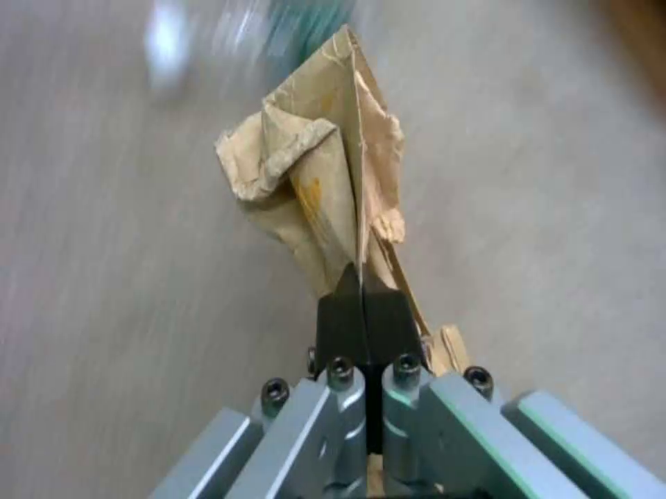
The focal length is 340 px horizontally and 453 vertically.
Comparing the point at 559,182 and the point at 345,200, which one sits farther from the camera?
the point at 559,182

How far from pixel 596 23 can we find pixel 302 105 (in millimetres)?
1059

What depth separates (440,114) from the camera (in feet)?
1.24

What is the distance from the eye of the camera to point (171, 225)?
201mm

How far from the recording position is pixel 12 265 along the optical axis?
0.16m

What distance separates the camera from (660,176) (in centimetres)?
61.2

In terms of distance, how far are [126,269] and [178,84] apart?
11.4 cm

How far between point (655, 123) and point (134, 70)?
0.98 m

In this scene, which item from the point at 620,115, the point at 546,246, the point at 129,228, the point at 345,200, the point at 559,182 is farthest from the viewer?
the point at 620,115

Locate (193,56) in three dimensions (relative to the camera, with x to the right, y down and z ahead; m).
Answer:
(-0.106, -0.108, 0.259)

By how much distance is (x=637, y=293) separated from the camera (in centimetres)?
41.0

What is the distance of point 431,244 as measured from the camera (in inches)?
11.41

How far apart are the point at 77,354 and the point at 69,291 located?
0.03 meters

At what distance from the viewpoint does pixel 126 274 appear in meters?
0.18

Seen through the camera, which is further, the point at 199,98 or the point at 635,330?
the point at 635,330

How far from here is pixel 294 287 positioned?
219mm

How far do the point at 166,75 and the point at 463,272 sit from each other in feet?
0.85

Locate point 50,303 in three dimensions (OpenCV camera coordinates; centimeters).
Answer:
(-13.5, 2.1, 16.2)

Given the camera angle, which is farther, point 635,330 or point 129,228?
point 635,330

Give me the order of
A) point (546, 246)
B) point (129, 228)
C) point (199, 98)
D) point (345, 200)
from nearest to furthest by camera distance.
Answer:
point (345, 200), point (129, 228), point (199, 98), point (546, 246)

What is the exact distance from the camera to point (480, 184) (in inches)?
14.06

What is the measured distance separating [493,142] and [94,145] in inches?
15.50

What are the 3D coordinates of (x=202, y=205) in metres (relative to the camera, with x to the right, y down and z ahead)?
(-0.082, -0.019, 0.215)
